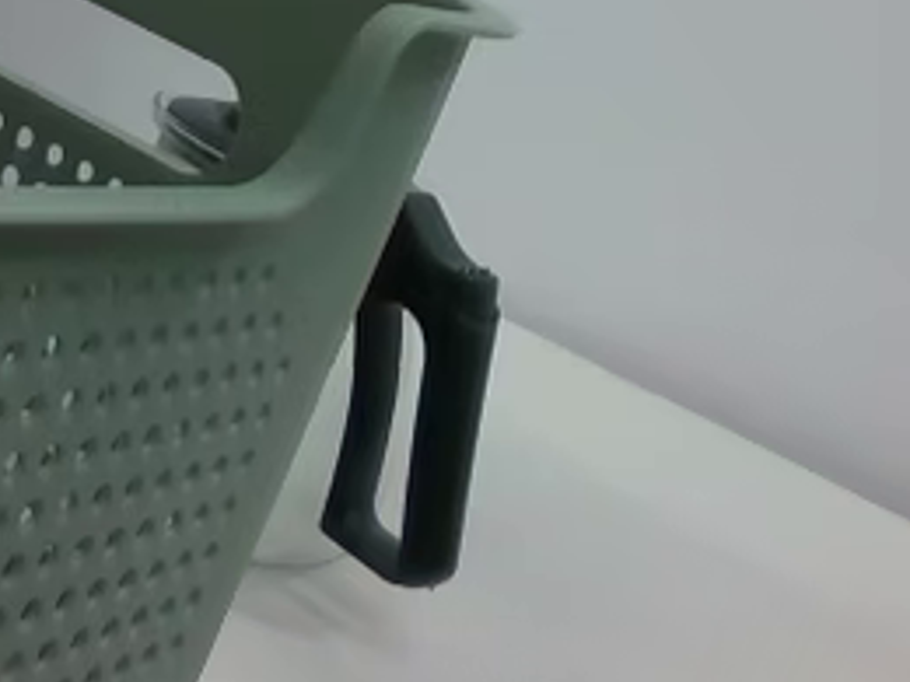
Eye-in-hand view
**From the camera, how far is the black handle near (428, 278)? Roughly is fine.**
0.59 metres

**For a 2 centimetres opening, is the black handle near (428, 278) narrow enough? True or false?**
False

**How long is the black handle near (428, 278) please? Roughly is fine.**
0.10 metres

